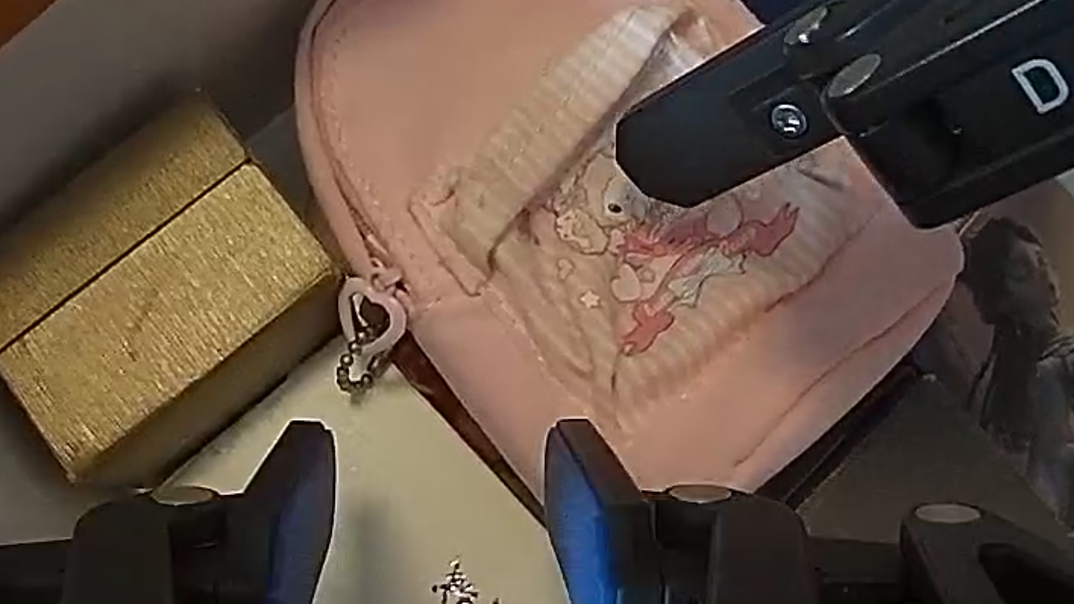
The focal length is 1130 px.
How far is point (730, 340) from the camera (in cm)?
17.8
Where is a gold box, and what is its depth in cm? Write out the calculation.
Location: (161, 292)
Edge pixels: (20, 403), (283, 199)
Size in pixels = sqrt((283 - 20)**2 + (403 - 199)**2) = 333 px
Physical size ~ 5.6 cm
Distance from the camera = focal length * physical size / size in pixels = 1130 * 5.6 / 333 = 19.0 cm
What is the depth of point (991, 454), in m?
0.20
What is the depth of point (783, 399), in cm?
17.4
